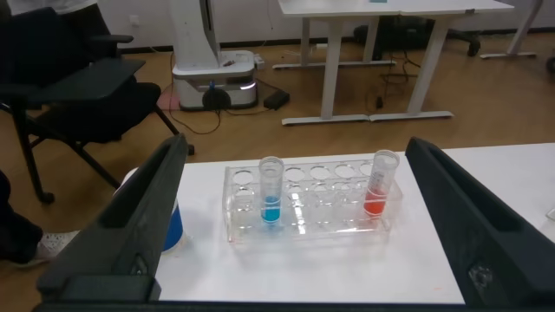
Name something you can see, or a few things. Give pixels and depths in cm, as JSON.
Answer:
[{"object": "tube", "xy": [270, 191], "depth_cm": 35.3}]

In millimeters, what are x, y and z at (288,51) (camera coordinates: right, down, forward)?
(169, -1107, 2996)

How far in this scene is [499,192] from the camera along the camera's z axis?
0.460 m

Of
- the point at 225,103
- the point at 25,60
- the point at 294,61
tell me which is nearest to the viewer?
the point at 25,60

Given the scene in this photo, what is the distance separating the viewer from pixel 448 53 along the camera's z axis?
2841 mm

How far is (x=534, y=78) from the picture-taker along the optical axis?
92.80 inches

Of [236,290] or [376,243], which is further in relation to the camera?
[376,243]

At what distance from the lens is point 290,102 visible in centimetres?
212.2

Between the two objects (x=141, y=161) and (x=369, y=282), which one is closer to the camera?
(x=369, y=282)

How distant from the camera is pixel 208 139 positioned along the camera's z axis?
177.9 cm

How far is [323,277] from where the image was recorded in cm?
35.7

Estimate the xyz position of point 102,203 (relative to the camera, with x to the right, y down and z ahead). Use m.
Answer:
(-0.841, 0.239, 1.380)

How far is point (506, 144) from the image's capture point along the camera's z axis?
1.678 meters

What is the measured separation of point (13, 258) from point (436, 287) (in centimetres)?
141.7

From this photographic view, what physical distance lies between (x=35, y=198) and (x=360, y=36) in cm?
309.5

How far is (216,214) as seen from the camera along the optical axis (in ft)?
1.434

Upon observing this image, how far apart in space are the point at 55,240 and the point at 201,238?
1104 millimetres

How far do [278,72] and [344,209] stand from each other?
230.3 centimetres
